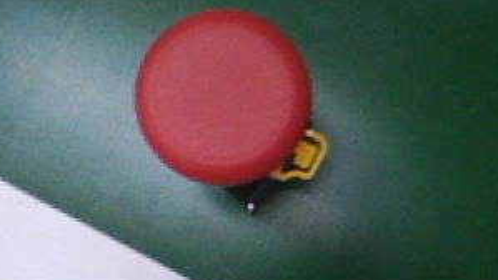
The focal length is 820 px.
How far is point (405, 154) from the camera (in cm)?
24.9
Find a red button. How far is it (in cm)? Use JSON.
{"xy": [222, 90], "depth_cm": 16.7}
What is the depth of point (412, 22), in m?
0.25
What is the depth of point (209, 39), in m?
0.17
